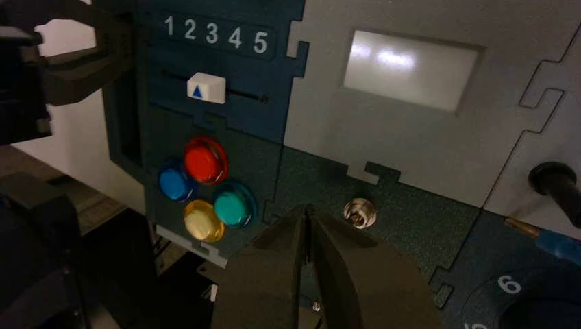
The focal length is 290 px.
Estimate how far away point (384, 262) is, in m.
0.078
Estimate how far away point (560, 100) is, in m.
0.105
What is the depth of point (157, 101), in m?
0.189
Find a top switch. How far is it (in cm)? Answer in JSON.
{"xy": [360, 213], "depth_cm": 15.0}
